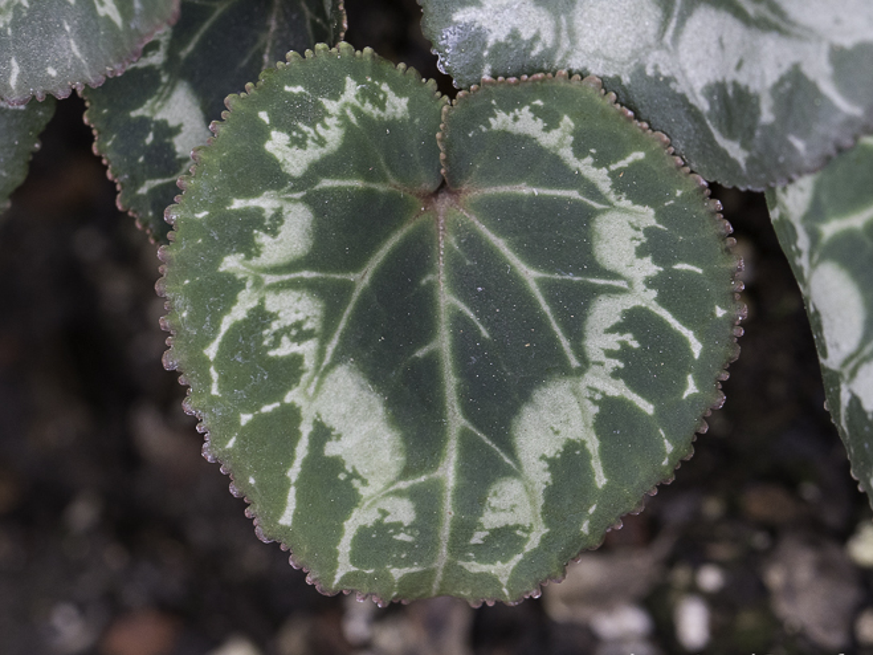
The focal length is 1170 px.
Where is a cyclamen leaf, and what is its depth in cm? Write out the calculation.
Pixel: (441, 322)
Edges: (175, 231), (708, 410)
Size in the image = sqrt((708 - 175)^2 + (410 - 231)^2) = 562 px
True size: about 5.8 cm
Distance = focal length * true size / size in the image = 1170 * 5.8 / 562 = 12.1 cm
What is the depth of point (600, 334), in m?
0.121
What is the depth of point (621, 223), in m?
0.120
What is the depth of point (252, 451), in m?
0.117
